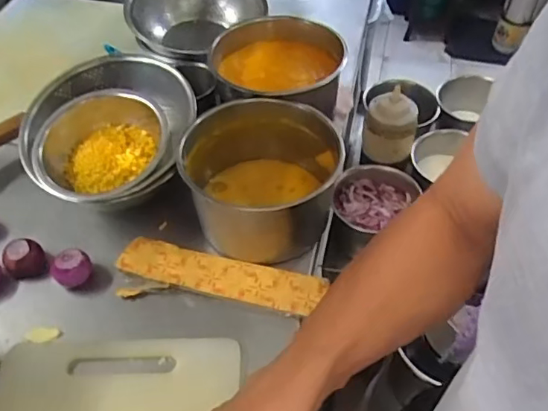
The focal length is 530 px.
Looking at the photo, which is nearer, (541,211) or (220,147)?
(541,211)

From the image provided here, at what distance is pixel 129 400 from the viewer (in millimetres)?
549

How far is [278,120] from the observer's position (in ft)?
2.284

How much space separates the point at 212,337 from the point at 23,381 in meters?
0.207

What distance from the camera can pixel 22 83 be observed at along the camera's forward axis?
2.831 feet

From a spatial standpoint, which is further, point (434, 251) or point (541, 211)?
point (434, 251)

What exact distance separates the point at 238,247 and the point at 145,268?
0.116 metres

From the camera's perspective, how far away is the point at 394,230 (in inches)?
16.49

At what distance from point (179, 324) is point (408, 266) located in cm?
31.7

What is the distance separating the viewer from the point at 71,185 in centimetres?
69.2

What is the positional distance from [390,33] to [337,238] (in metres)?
2.055

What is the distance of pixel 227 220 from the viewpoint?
655 millimetres

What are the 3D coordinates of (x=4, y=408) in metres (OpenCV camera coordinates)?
(-0.281, 0.211, 0.553)

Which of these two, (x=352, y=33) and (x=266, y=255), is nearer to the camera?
(x=266, y=255)

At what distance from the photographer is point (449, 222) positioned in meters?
0.394

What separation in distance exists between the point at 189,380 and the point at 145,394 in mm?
47

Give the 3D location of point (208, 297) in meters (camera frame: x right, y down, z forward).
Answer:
(-0.078, 0.109, 0.631)

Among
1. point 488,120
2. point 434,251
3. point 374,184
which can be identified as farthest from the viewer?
point 374,184

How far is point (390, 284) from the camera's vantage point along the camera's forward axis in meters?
0.392

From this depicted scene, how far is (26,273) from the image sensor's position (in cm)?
67.6

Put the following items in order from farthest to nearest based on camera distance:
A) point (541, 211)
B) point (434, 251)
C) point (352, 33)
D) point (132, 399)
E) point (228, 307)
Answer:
1. point (352, 33)
2. point (228, 307)
3. point (132, 399)
4. point (434, 251)
5. point (541, 211)

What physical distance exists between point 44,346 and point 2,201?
0.792 ft

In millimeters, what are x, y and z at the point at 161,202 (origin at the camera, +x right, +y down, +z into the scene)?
(-147, -4, 699)
